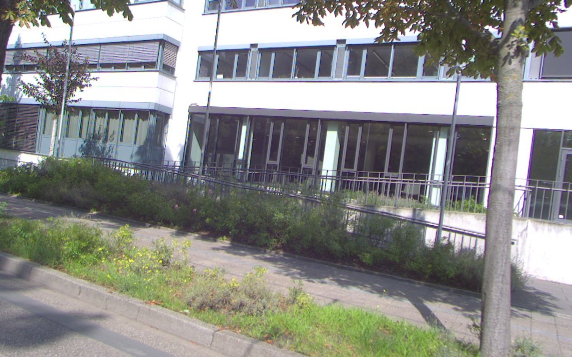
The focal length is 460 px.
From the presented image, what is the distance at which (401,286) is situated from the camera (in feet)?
26.2

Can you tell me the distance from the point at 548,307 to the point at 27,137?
83.5ft

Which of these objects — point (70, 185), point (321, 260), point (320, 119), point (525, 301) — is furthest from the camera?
point (320, 119)

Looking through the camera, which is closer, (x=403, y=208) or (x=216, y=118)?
(x=403, y=208)

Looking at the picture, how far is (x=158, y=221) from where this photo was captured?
11554mm

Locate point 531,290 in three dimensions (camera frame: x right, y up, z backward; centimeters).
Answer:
(476, -212, -918)

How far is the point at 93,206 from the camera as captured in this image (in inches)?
494

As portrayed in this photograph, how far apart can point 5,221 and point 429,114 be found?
1344 cm

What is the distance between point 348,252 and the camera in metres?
9.28

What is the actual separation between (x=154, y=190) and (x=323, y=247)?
19.8ft

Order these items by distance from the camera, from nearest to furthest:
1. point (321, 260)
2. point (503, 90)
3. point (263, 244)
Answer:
point (503, 90), point (321, 260), point (263, 244)

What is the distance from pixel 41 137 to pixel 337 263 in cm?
2093

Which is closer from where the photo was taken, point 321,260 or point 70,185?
point 321,260

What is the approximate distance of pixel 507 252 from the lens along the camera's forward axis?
423cm

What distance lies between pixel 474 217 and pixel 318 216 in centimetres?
445

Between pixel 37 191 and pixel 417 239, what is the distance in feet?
37.3

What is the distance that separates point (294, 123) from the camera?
2233cm

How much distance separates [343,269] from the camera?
350 inches

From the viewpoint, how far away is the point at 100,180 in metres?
13.1

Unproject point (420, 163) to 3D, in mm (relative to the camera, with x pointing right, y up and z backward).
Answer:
(9137, 991, -31846)

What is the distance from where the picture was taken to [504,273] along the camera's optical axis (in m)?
4.20

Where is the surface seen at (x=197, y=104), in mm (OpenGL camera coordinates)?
(-4143, 3323, -21127)

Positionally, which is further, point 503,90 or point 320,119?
point 320,119
